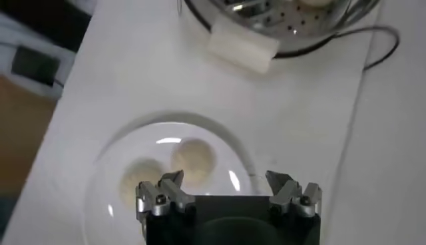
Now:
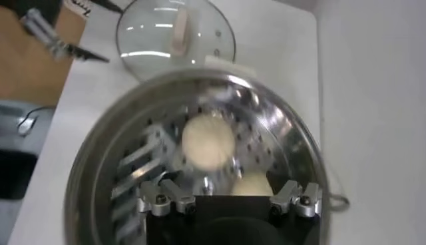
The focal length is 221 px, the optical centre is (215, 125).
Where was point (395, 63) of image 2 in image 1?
out of view
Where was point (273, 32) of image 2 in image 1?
out of view
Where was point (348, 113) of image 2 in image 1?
out of view
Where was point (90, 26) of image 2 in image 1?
out of view
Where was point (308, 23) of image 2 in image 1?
out of view
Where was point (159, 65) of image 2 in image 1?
out of view
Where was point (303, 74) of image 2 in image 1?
out of view
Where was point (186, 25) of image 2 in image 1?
out of view
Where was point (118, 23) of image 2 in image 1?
out of view
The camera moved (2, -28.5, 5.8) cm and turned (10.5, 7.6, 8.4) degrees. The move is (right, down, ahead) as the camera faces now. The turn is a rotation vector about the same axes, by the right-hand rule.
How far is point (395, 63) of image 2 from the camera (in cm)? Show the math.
Same point in image 1: out of view, so can't triangulate
Estimated depth ≈ 39.5 cm
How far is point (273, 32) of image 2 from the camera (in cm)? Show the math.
Same point in image 1: out of view, so can't triangulate
Estimated depth ≈ 59.2 cm
